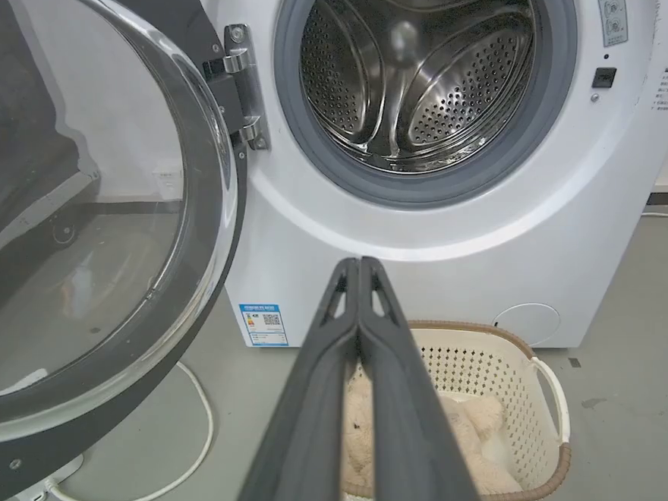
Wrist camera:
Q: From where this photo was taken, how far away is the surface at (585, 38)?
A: 36.4 centimeters
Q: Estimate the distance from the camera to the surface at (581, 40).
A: 36.7 centimeters
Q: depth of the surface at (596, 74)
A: 38.1 centimeters
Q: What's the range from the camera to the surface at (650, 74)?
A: 35.5 centimeters
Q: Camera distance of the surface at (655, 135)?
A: 39.2 centimeters
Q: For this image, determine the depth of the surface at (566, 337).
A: 61.2 centimeters
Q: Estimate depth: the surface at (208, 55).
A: 37.2 centimeters
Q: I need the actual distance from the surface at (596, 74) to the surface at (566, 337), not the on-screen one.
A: 43.7 centimeters
